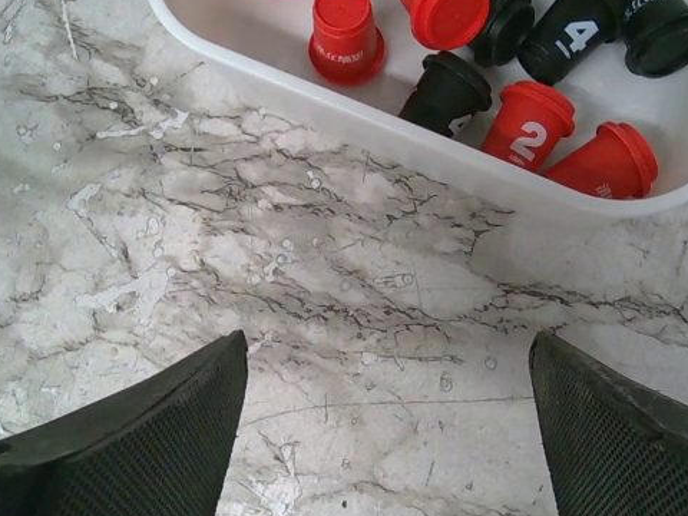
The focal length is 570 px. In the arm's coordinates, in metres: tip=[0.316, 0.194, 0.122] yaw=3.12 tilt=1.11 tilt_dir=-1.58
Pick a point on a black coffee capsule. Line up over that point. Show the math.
Black coffee capsule: pixel (667, 32)
Going straight down, the gripper lands at: (395, 378)
Error right in the picture ≈ 0.120 m
Error up in the picture ≈ 0.144 m
Picture right, in the arm's axes = (cos(yaw), sin(yaw)) = (cos(3.12), sin(3.12)) = (-1.000, 0.022)
Picture up, in the arm's axes = (-sin(yaw), cos(yaw)) = (-0.022, -1.000)
Move = error right × picture right + error up × picture up = 0.120 × (-1.000, 0.022) + 0.144 × (-0.022, -1.000) = (-0.123, -0.141) m
Goal = tip + move = (0.316, 0.194) + (-0.123, -0.141) = (0.193, 0.053) m
Length of the move = √((-0.123)² + (-0.141)²) = 0.187 m
Already lined up (within 0.02 m)? 0.187 ≥ 0.02, so no
